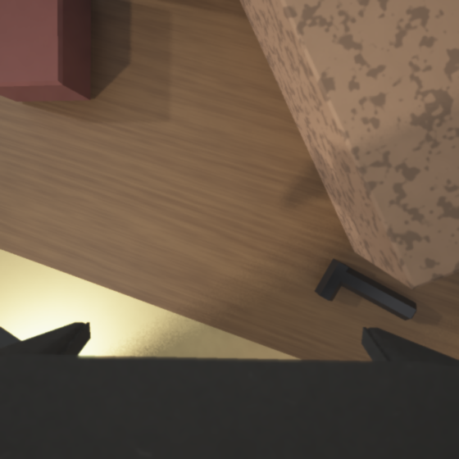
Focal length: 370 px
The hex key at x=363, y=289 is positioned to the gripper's right.
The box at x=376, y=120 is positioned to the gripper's right.
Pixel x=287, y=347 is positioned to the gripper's right.
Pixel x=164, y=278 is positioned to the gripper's left.
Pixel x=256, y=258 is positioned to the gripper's right.
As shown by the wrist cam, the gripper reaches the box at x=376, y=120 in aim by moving up.
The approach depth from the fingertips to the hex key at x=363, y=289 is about 1.8in.
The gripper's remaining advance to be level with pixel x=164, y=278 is 2.7in.
